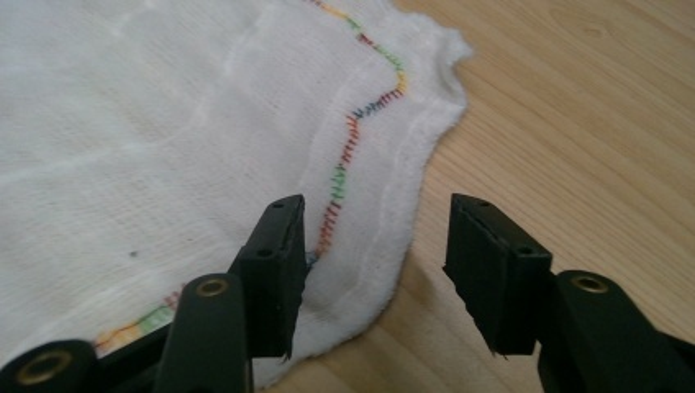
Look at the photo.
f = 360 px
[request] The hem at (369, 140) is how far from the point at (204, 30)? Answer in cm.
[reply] 8.8
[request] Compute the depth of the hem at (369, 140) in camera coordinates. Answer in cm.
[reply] 11.8
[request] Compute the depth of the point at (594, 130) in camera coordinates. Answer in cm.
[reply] 15.4
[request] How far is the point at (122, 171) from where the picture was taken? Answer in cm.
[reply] 11.7
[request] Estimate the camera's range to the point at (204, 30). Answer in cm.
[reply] 14.6
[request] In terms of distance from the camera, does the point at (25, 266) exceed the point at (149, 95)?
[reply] no
